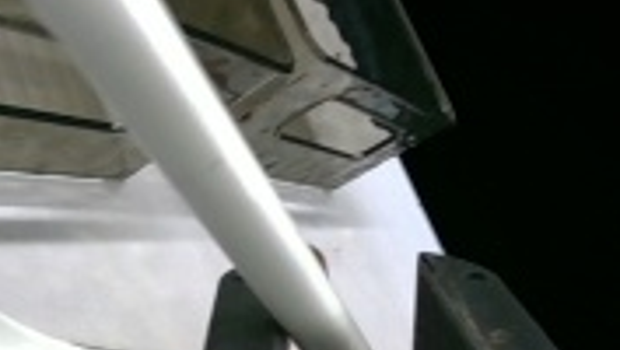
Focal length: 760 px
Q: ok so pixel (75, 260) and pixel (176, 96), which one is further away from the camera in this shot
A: The farther one is pixel (75, 260).
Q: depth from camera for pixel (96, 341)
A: Roughly 22.4 cm.
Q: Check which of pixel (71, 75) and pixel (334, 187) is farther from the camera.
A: I'd go with pixel (334, 187).
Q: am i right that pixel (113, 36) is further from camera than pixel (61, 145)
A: no
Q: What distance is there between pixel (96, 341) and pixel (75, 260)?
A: About 2.7 cm apart.
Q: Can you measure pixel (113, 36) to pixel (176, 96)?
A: That's roughly 1.1 cm.
